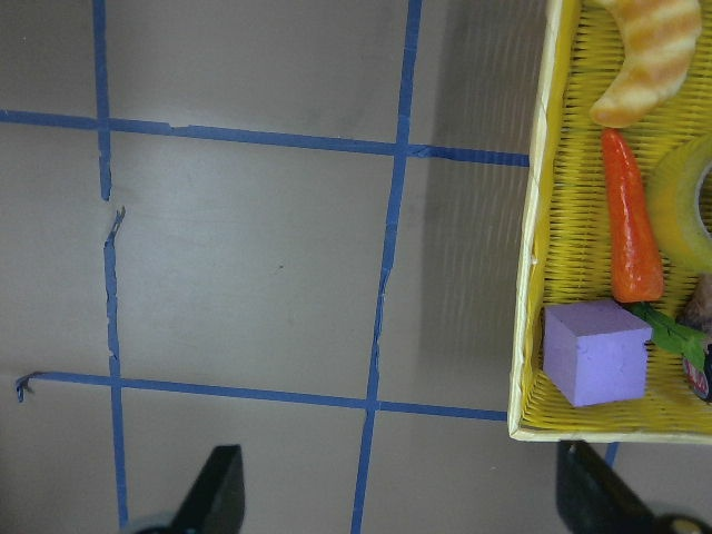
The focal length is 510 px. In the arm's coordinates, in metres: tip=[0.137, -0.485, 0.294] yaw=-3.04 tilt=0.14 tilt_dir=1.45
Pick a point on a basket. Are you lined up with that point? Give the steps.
Basket: at (564, 256)
Where the gripper would land: (384, 255)
Error right in the picture ≈ 0.153 m
Error up in the picture ≈ 0.000 m
Picture right, in the arm's axes = (cos(yaw), sin(yaw)) = (cos(-3.04), sin(-3.04)) = (-0.995, -0.101)
Picture up, in the arm's axes = (-sin(yaw), cos(yaw)) = (0.101, -0.995)
Move = error right · picture right + error up · picture up = 0.153 · (-0.995, -0.101) + 0.000 · (0.101, -0.995) = (-0.152, -0.015) m
Target = tip + move = (0.137, -0.485) + (-0.152, -0.015) = (-0.015, -0.500) m
Distance to move = √((-0.152)² + (-0.015)²) = 0.153 m
Lined up (within 0.02 m)? 0.153 ≥ 0.02, so no
